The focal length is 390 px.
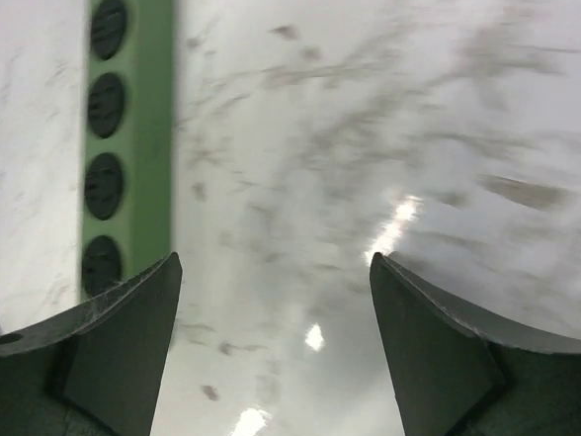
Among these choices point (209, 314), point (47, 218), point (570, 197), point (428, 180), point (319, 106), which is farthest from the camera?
point (47, 218)

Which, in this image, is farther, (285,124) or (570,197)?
(285,124)

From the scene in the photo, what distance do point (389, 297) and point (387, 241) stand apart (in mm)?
34

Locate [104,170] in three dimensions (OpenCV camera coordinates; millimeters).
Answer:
(-100, -25, 203)

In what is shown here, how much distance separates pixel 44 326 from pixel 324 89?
141 millimetres

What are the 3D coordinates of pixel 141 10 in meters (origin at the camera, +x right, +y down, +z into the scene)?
(-0.083, -0.116, 0.210)

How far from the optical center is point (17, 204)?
0.311m

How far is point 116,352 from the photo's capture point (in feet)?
0.296

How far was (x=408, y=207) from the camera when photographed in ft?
0.501

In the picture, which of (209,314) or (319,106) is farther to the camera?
(209,314)

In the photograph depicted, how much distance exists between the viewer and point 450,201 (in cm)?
14.5

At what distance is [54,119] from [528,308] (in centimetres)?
32.4

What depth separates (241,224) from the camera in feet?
0.634

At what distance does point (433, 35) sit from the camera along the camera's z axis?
0.151 metres

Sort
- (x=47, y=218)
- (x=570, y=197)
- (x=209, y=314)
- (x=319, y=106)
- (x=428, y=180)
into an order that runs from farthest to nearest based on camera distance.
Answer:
1. (x=47, y=218)
2. (x=209, y=314)
3. (x=319, y=106)
4. (x=428, y=180)
5. (x=570, y=197)

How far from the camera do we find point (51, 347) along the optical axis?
0.068 meters

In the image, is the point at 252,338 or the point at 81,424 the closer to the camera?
the point at 81,424

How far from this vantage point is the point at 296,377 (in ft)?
0.568

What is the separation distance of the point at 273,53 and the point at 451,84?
8.7 centimetres

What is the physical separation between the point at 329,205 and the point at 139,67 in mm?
131

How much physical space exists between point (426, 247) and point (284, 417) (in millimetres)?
100

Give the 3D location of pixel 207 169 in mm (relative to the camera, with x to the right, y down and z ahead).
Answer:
(-45, -26, 207)

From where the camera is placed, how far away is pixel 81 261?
20.9 centimetres
